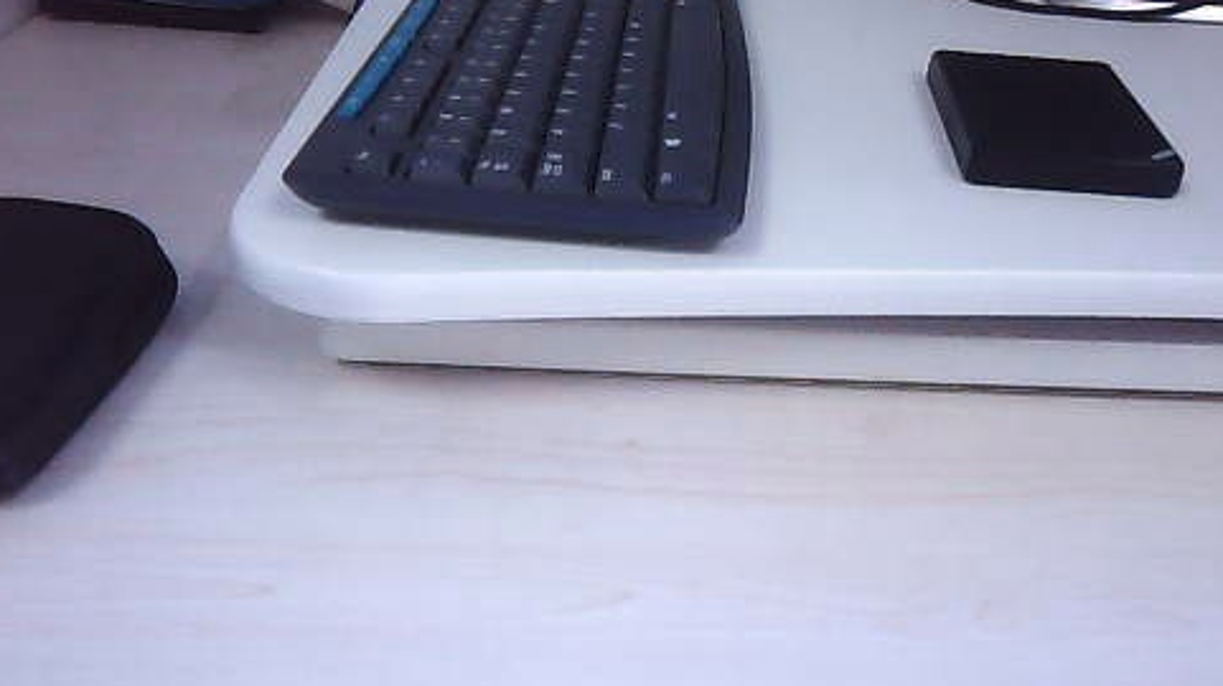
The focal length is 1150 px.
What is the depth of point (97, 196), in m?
0.49
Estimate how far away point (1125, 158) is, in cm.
42.5
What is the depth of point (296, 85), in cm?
61.5
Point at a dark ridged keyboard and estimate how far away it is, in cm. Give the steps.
Location: (553, 90)
Opposite edges: (381, 46), (745, 78)
Span in the image = sqrt((745 - 381)^2 + (78 - 46)^2) = 365 px
Real span ≈ 14.2 cm
Depth = focal length * real span / span in the image = 1150 * 14.2 / 365 = 44.7 cm
